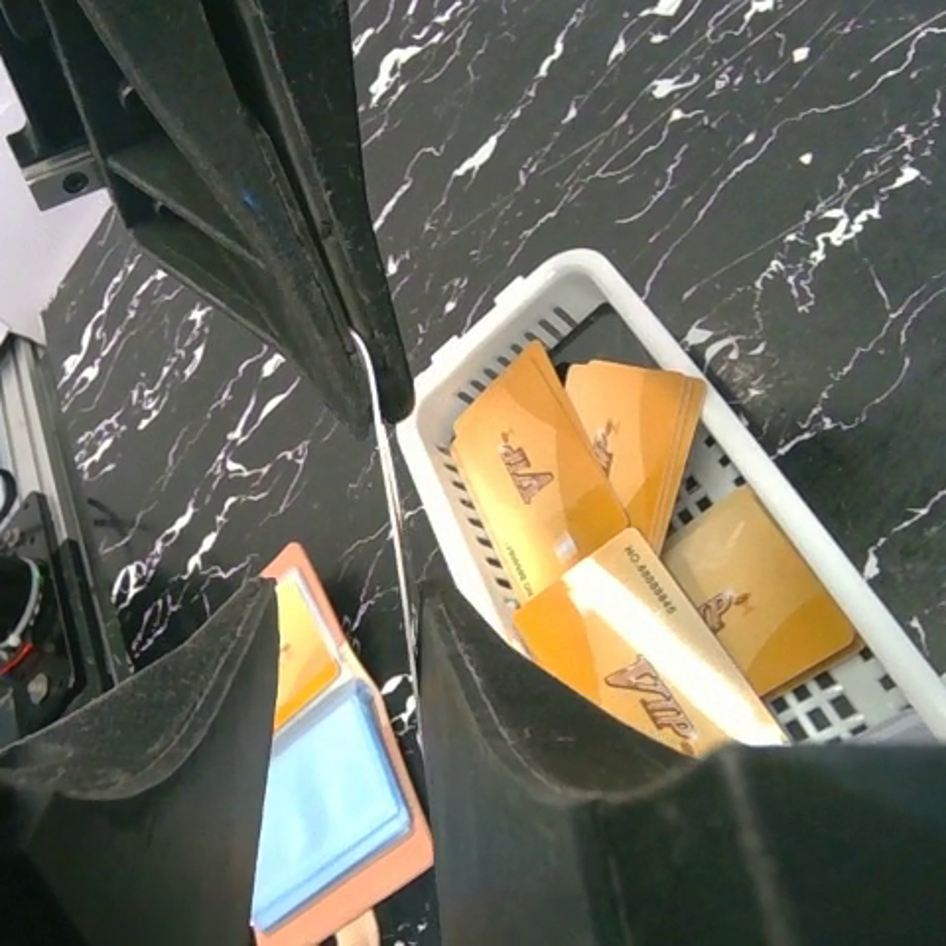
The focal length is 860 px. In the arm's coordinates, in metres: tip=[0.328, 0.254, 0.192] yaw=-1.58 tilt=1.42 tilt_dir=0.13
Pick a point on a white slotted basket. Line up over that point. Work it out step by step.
White slotted basket: pixel (832, 714)
Going straight down, the gripper lands at: (729, 740)
Offset right in the picture ≈ 0.032 m
Offset up in the picture ≈ 0.001 m
Picture right, in the arm's axes = (cos(yaw), sin(yaw)) = (cos(-1.58), sin(-1.58)) = (-0.009, -1.000)
Picture up, in the arm's axes = (-sin(yaw), cos(yaw)) = (1.000, -0.009)
Move = offset right · picture right + offset up · picture up = 0.032 · (-0.009, -1.000) + 0.001 · (1.000, -0.009) = (0.001, -0.032) m
Goal = tip + move = (0.328, 0.254) + (0.001, -0.032) = (0.329, 0.222) m
Length of the move = √(0.001² + (-0.032)²) = 0.032 m
Already lined up (within 0.02 m)? 0.032 ≥ 0.02, so no
